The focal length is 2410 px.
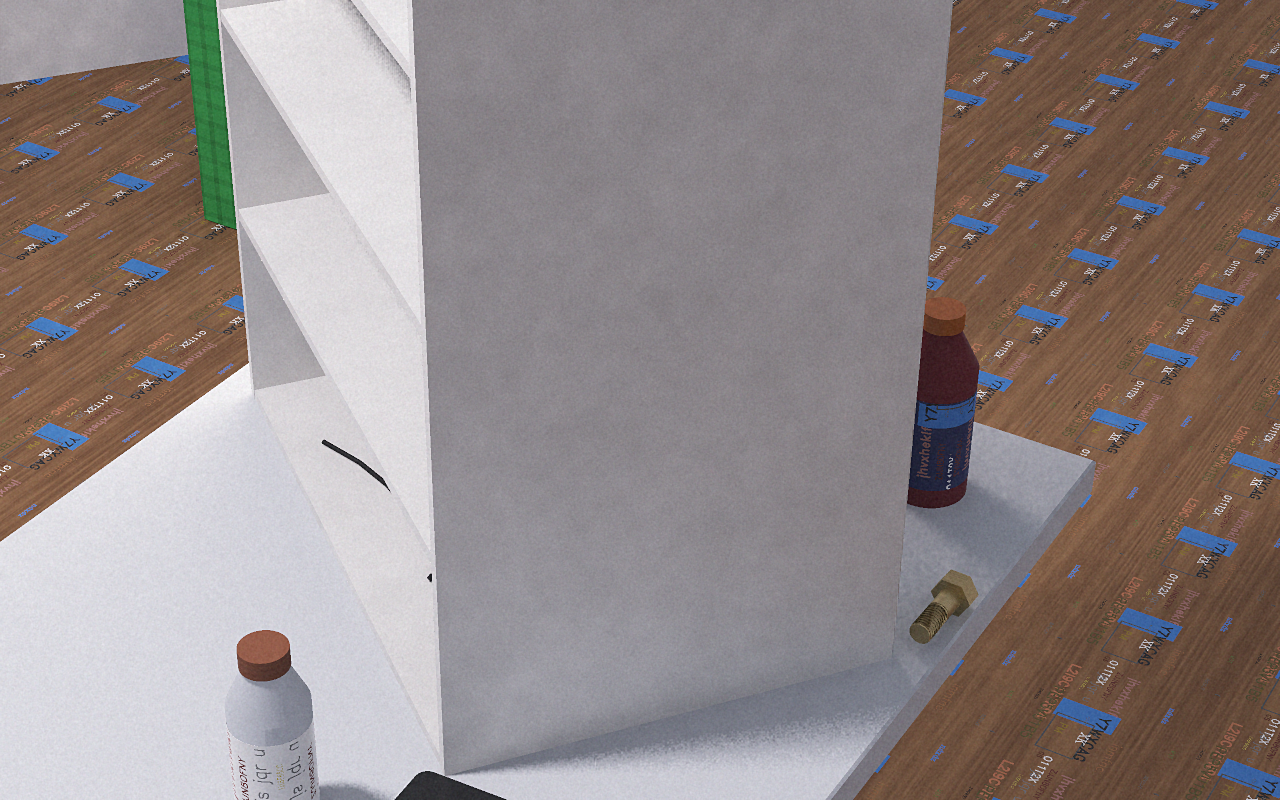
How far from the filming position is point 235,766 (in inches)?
54.76

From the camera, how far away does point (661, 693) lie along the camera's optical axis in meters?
1.500

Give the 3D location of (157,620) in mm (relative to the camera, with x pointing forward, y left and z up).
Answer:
(1587, 317, -145)

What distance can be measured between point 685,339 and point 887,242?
5.14 inches

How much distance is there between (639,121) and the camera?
1.273 metres

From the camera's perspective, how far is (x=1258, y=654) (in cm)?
254.5

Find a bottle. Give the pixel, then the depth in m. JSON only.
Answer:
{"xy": [943, 408], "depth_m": 1.656}

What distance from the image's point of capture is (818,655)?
1537 millimetres

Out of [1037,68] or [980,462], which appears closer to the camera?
[980,462]

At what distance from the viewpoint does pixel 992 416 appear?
291.6 cm

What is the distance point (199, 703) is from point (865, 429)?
453 millimetres

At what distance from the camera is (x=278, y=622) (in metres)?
1.586

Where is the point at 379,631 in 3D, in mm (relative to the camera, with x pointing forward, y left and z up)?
(1567, 169, -150)

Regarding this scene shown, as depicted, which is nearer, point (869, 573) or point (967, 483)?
point (869, 573)

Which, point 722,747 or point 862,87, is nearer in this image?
point 862,87

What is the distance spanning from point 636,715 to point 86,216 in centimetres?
199.9

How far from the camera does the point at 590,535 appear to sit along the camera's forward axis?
55.50 inches

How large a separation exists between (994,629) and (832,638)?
3.530ft
